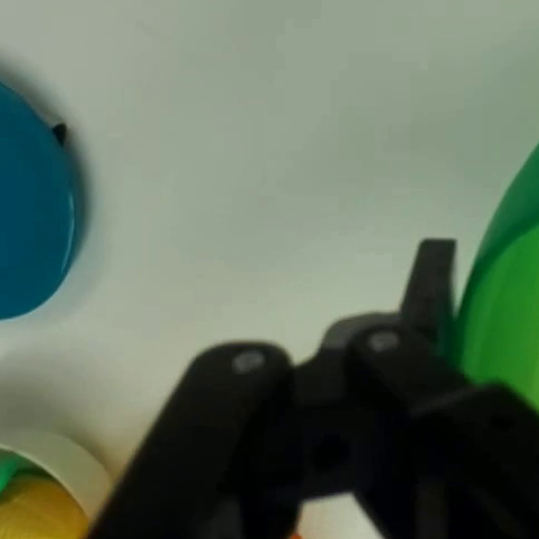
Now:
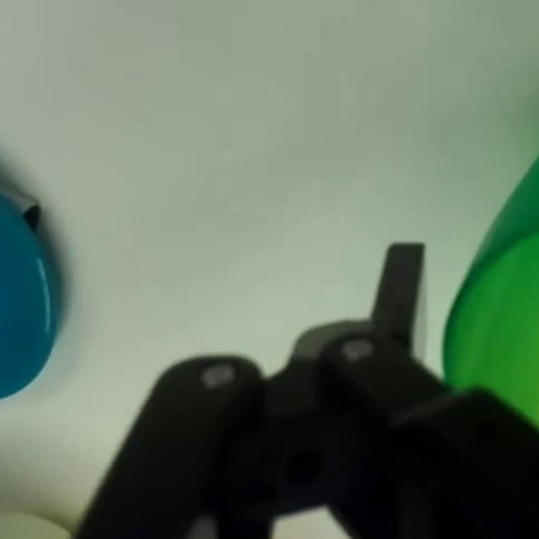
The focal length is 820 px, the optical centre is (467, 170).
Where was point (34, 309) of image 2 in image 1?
[58, 223]
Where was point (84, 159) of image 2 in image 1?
[108, 81]
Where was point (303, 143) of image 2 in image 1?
[303, 55]
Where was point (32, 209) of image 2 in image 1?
[60, 126]
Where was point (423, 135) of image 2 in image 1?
[408, 42]
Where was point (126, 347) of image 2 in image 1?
[141, 261]
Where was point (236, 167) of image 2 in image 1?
[243, 81]
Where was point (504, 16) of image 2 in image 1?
out of view
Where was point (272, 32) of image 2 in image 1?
out of view
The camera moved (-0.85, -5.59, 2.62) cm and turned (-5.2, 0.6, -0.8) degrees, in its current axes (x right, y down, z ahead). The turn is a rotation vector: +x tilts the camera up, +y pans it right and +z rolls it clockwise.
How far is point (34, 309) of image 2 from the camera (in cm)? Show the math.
Match in image 1: (58, 223)
Lens distortion: small
Corrected for the turn = (58, 223) rotated by (5.2, -0.6, 0.8) degrees = (48, 143)
Disparity in y = 143 − 309 = -166 px
Pixels from centre = 143 − 170 = -27 px
Depth = (focal length × move down − pixels from centre × move ahead) / disparity = (820 × (-5.59) − (-27) × 2.62) / (-166) = (-4583.8 − (-70.74)) / (-166) = -4513.06 / (-166) = 27.2 cm
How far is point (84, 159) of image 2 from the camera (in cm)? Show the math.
Match in image 1: (108, 81)
Lens distortion: small
Corrected for the turn = (108, 81) rotated by (5.2, -0.6, 0.8) degrees = (94, -1)
Disparity in y = -1 − 159 = -160 px
Pixels from centre = -1 − 170 = -171 px
Depth = (focal length × move down − pixels from centre × move ahead) / disparity = (820 × (-5.59) − (-171) × 2.62) / (-160) = (-4583.8 − (-448.02)) / (-160) = -4135.78 / (-160) = 25.8 cm
